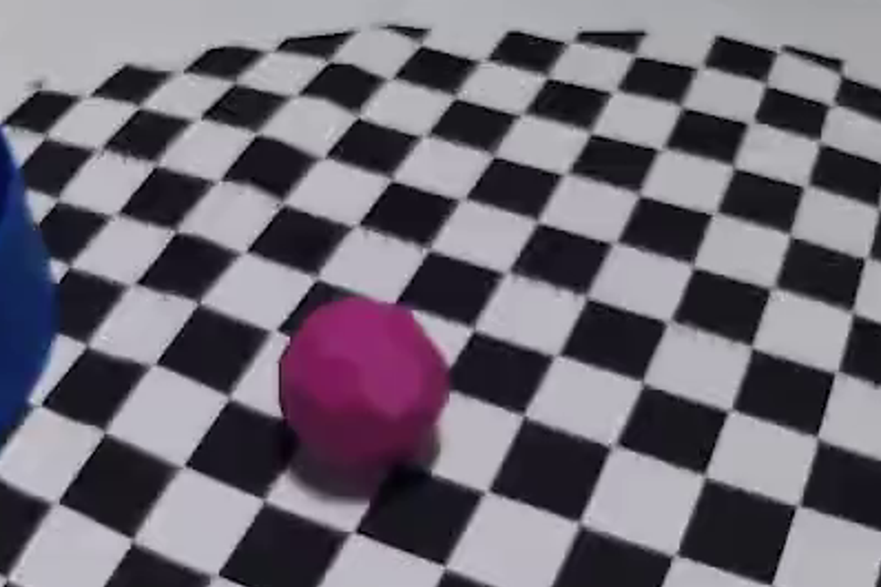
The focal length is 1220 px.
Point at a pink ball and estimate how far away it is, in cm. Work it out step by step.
Pixel: (361, 366)
Edge pixels: (280, 382), (448, 382)
Size in the image = 448 - 280 = 168 px
True size ≈ 3.2 cm
Distance = focal length * true size / size in the image = 1220 * 3.2 / 168 = 23.2 cm
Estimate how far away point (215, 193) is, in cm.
30.1
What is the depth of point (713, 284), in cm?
28.2
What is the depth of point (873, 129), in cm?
32.1
